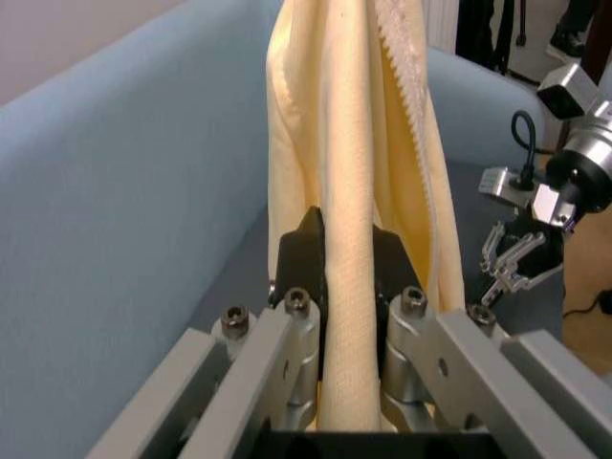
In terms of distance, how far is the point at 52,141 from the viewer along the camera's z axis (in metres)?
0.434

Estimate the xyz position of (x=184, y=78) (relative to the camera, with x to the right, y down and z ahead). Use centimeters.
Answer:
(-23.1, -22.3, 59.9)

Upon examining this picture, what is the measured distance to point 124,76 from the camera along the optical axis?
0.516m

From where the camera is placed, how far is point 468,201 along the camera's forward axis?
0.605 metres

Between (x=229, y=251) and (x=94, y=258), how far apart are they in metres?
0.304

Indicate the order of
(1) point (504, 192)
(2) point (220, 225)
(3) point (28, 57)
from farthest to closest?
(2) point (220, 225) > (3) point (28, 57) > (1) point (504, 192)

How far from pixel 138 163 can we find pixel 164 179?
0.055 m

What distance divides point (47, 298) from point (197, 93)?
373 mm

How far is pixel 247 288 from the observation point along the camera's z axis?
2.236ft

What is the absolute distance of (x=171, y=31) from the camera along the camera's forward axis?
0.590 m

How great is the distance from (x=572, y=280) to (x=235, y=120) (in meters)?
1.001

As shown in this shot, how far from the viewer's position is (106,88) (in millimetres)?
494

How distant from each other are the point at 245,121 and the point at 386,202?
0.644 m

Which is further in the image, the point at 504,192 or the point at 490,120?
the point at 490,120

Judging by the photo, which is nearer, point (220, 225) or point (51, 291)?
point (51, 291)

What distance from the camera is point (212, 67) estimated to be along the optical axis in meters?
0.655

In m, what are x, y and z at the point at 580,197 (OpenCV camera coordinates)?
(0.315, -0.029, 0.349)

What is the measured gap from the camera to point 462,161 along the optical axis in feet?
2.142

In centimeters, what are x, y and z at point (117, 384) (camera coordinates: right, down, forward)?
(-32.5, 20.0, 53.8)

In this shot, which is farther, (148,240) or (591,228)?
(591,228)

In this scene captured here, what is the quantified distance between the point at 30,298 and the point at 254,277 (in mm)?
384

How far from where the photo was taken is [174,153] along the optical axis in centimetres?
59.7

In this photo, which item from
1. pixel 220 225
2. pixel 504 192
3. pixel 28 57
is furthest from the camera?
pixel 220 225
